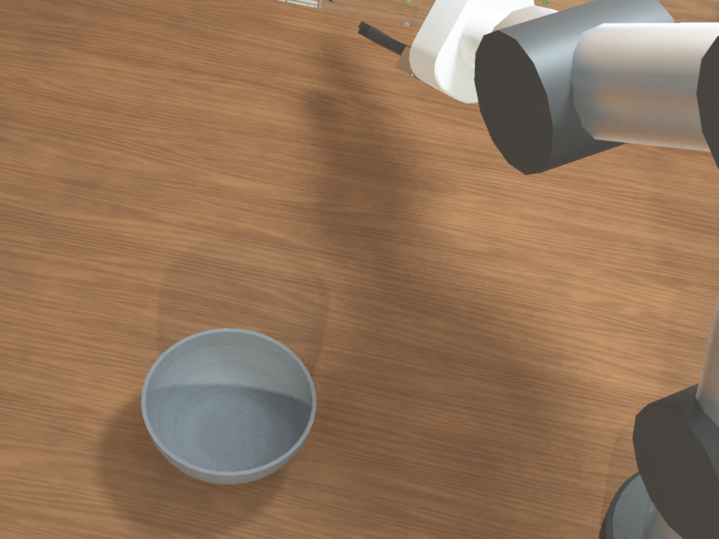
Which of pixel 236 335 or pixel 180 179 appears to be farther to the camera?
pixel 180 179

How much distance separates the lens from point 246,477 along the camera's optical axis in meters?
1.107

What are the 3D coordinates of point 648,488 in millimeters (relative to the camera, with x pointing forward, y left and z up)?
(1044, -193, -146)

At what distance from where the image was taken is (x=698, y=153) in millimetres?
1398

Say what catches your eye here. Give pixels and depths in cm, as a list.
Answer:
- bowl [228,405]: 118.9 cm

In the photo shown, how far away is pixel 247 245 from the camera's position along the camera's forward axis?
1.291 metres

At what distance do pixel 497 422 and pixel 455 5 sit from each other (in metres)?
0.319

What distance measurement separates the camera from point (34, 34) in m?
1.419

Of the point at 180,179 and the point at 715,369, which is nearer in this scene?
the point at 715,369

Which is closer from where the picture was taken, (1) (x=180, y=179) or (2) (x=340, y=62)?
(1) (x=180, y=179)

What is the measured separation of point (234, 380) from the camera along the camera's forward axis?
1.194 metres

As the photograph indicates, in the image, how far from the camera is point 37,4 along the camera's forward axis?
1.443 metres

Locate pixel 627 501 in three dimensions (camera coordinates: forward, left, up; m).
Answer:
(1.131, -0.194, -0.168)

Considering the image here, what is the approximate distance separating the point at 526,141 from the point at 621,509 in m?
0.289

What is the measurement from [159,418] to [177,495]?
5.9 cm

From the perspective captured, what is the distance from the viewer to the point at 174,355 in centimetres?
116.6

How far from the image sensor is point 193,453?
1.160 meters

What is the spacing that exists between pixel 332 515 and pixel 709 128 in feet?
1.459
